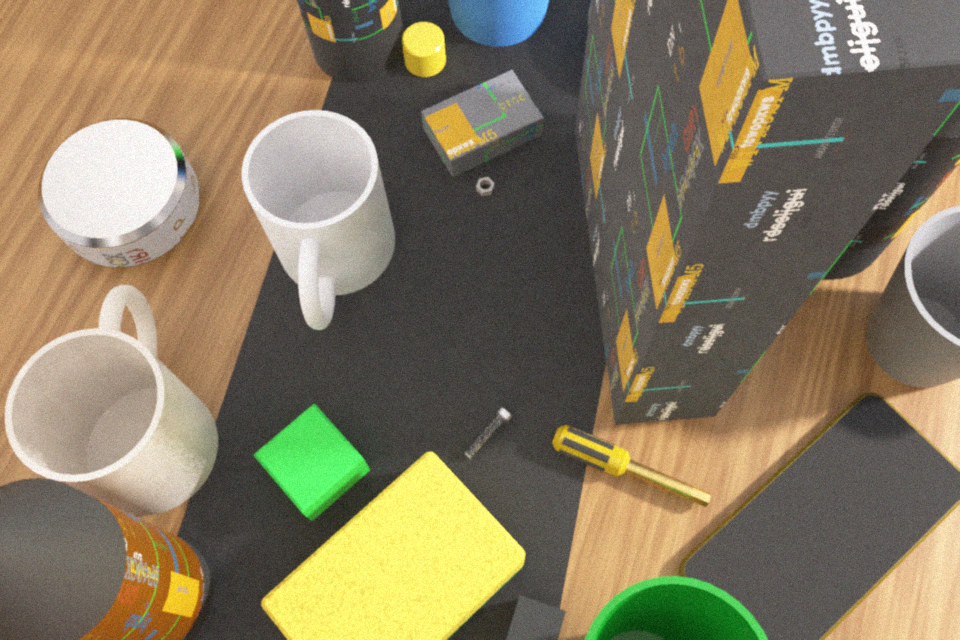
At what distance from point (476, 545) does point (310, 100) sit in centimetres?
30.3

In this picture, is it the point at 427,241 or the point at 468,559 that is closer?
the point at 468,559

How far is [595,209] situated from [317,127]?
157 millimetres

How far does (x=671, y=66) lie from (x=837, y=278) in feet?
0.901

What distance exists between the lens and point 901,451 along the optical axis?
0.495m

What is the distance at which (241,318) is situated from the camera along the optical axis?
0.540 m

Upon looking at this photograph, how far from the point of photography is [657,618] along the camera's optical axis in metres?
0.437

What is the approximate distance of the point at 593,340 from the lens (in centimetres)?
53.0

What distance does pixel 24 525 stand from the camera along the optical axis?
1.074 ft

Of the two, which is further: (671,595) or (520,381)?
(520,381)

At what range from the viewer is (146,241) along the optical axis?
0.531m

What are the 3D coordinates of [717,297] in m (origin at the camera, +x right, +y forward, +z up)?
(0.088, 0.349, 0.008)

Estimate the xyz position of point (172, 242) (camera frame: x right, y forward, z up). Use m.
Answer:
(-0.180, 0.548, 0.045)

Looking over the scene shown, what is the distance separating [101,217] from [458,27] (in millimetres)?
252

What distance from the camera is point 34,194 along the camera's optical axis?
0.573 metres

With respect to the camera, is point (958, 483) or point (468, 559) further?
point (958, 483)

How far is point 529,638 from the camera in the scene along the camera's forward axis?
45.4 centimetres
